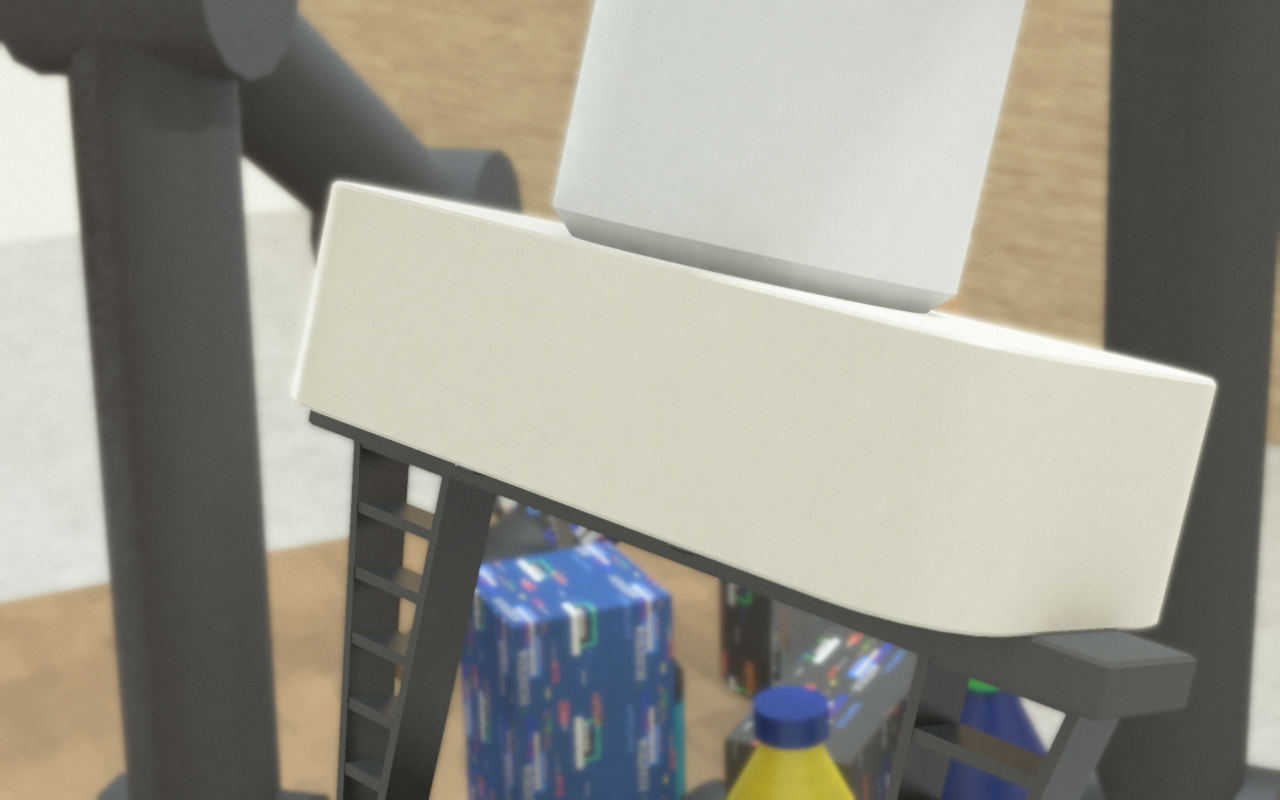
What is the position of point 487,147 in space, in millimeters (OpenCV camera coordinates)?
(-394, -652, 5093)

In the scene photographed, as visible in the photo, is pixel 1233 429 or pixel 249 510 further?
pixel 249 510

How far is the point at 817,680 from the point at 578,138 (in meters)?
0.696

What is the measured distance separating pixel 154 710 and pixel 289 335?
11.632ft

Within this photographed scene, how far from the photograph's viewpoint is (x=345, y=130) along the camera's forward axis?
0.845m

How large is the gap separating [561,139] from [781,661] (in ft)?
12.709

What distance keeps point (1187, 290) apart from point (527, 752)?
15.02 inches

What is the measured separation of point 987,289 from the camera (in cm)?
387.5

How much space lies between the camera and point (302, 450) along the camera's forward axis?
11.578ft

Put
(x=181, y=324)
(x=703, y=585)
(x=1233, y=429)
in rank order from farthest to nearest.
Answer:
(x=703, y=585), (x=181, y=324), (x=1233, y=429)

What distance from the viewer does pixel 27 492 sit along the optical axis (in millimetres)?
3351

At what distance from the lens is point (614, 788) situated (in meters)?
0.867

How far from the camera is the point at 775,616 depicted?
105.4 centimetres

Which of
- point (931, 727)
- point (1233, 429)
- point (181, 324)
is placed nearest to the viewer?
point (931, 727)

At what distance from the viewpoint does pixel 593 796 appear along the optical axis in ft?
2.834

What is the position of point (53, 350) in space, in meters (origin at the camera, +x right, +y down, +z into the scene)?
(-1.246, -0.105, 4.187)

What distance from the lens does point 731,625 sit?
119.9 cm

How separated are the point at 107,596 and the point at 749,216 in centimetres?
124.6

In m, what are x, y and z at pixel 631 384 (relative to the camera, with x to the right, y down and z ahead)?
(-0.001, -0.002, 0.209)

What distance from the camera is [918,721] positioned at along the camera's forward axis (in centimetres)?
21.2

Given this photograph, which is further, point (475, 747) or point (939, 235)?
point (475, 747)

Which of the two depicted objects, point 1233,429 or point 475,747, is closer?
point 1233,429

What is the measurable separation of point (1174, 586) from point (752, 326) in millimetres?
459
